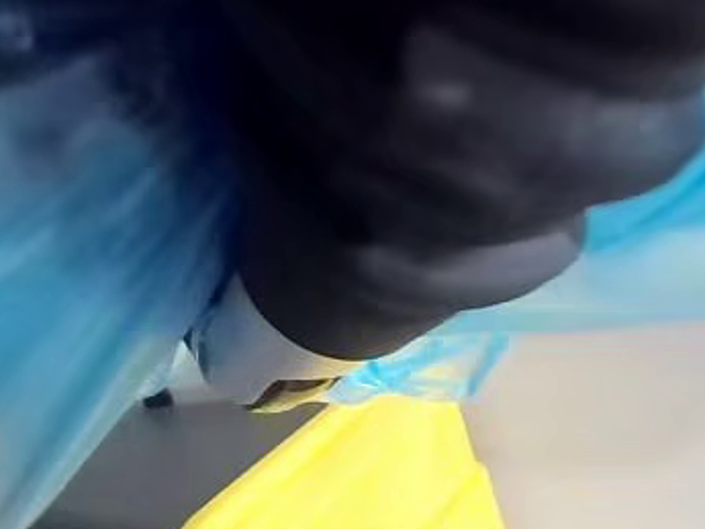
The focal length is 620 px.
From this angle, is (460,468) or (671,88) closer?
(671,88)

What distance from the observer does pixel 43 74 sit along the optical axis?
0.221ft

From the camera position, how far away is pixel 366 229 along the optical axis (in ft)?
0.25

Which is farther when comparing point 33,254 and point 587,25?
point 33,254

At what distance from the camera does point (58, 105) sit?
0.07 m

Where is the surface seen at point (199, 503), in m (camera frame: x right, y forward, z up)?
(-0.092, 0.356, -0.143)

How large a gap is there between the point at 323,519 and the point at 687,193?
311 mm

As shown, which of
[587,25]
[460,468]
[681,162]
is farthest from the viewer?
[460,468]

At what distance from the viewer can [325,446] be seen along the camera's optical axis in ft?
1.24

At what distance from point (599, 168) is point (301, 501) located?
32.9cm

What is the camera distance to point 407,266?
79mm

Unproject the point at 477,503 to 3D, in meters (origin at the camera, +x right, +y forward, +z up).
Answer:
(0.099, 0.519, -0.196)

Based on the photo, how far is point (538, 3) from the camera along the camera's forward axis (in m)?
0.05

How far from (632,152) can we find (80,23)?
0.06 meters

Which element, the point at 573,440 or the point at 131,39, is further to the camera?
the point at 573,440

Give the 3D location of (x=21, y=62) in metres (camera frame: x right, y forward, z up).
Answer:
(-0.037, 0.066, 0.023)

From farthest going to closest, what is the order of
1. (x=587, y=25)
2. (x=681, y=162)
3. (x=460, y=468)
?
(x=460, y=468), (x=681, y=162), (x=587, y=25)

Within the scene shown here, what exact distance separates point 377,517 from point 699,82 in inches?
15.27

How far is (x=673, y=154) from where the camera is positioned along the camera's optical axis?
70mm

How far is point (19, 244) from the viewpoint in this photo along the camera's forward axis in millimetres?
72

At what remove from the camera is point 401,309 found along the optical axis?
0.279 feet

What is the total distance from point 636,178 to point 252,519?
1.012ft
